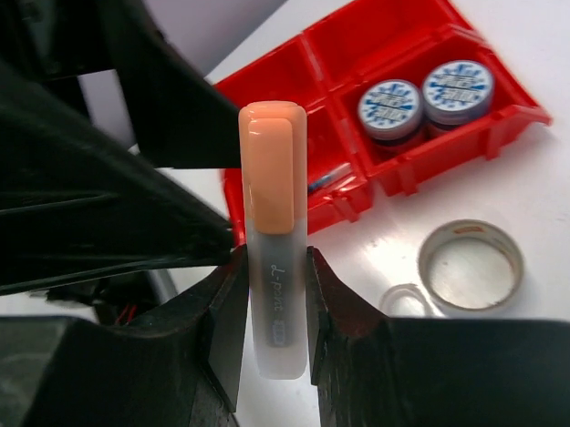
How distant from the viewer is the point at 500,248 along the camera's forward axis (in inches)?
13.06

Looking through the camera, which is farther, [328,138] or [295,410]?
[328,138]

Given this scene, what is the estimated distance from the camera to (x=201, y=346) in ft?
0.231

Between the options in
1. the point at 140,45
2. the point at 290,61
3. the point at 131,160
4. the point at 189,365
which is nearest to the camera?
the point at 189,365

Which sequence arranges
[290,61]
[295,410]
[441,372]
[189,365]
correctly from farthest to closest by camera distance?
1. [290,61]
2. [295,410]
3. [189,365]
4. [441,372]

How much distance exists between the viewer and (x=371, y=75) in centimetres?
38.1

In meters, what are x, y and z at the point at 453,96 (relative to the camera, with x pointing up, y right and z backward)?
(0.112, 0.162, -0.338)

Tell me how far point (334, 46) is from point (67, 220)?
17.59 inches

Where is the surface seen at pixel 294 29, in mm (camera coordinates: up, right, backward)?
(299, 15, -574)

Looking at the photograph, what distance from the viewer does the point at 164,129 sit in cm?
17.8

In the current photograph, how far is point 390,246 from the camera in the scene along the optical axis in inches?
15.23

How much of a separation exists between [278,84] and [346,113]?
0.158 m

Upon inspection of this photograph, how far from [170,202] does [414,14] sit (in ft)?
1.577

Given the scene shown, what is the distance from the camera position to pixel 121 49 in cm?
16.3

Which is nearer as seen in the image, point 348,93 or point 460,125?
point 460,125

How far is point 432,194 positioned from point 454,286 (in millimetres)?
101

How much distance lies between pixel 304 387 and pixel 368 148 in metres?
0.258

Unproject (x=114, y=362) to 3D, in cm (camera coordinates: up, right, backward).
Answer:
(-1.8, -2.1, -4.4)

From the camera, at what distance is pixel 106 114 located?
63.2 cm

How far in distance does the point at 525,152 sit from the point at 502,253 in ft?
0.366

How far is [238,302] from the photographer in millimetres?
111

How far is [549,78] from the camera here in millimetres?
375

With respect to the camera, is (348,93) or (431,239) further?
(348,93)
